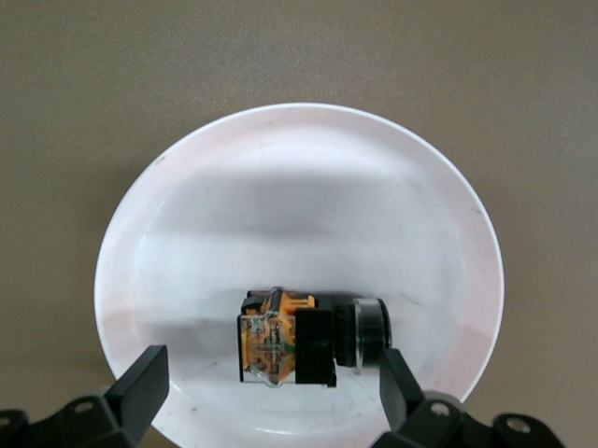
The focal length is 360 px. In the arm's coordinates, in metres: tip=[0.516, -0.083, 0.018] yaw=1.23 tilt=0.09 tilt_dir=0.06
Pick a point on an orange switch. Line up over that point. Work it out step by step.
Orange switch: at (299, 340)
Going straight down, the gripper lands at: (277, 357)
Gap right in the picture ~ 0.010 m
Gap up in the picture ~ 0.012 m
Picture right, in the arm's axes = (cos(yaw), sin(yaw)) = (cos(1.23), sin(1.23)) = (0.334, 0.942)
Picture up, in the arm's axes = (-sin(yaw), cos(yaw)) = (-0.942, 0.334)
Move = gap right * picture right + gap up * picture up = 0.010 * (0.334, 0.942) + 0.012 * (-0.942, 0.334) = (-0.008, 0.013) m
Target = tip + move = (0.516, -0.083) + (-0.008, 0.013) = (0.508, -0.070) m
Length of the move = sqrt((-0.008)**2 + 0.013**2) = 0.015 m
Lined up before moving (within 0.02 m)? 0.015 < 0.02, so yes
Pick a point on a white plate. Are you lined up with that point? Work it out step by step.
White plate: at (280, 186)
Going straight down, the gripper lands at: (277, 357)
Gap right in the picture ~ 0.003 m
Gap up in the picture ~ 0.075 m
Picture right, in the arm's axes = (cos(yaw), sin(yaw)) = (cos(1.23), sin(1.23)) = (0.334, 0.942)
Picture up, in the arm's axes = (-sin(yaw), cos(yaw)) = (-0.942, 0.334)
Move = gap right * picture right + gap up * picture up = 0.003 * (0.334, 0.942) + 0.075 * (-0.942, 0.334) = (-0.070, 0.028) m
Target = tip + move = (0.516, -0.083) + (-0.070, 0.028) = (0.446, -0.055) m
Length of the move = sqrt((-0.070)**2 + 0.028**2) = 0.075 m
Lined up (within 0.02 m)? 0.075 >= 0.02, so no
